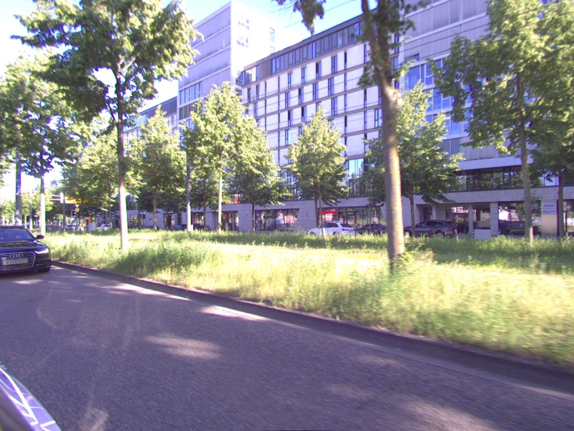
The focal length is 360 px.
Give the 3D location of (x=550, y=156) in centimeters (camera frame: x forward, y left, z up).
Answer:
(1979, -1507, 328)

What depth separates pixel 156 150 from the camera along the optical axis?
106 ft

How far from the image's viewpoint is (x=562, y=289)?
6.09 metres

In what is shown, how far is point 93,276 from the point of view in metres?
10.1

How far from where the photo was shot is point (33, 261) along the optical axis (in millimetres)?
11268

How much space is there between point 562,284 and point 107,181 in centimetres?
4198

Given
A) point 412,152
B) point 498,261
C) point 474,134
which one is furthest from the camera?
point 474,134

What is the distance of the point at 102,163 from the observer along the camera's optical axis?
131ft

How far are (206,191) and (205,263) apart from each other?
139 ft

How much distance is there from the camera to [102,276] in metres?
9.90

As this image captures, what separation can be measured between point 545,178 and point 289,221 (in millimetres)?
37691

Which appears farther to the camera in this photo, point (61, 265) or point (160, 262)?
point (61, 265)

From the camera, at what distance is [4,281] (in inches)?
379

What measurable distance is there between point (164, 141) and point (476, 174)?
3354 centimetres

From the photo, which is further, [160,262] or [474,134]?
[474,134]

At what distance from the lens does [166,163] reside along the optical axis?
32246 millimetres

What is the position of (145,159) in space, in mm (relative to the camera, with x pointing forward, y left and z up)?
(32968, 12804, 4932)

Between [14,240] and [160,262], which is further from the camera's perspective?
[14,240]

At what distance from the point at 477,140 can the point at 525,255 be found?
27731mm

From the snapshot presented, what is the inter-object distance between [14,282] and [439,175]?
26.1 m

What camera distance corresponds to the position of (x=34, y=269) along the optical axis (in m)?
11.7

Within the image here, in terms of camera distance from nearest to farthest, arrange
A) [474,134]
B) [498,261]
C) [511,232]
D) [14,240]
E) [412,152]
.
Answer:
[498,261]
[14,240]
[511,232]
[412,152]
[474,134]

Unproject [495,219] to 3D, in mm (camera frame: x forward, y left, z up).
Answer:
(36510, -21831, -461)
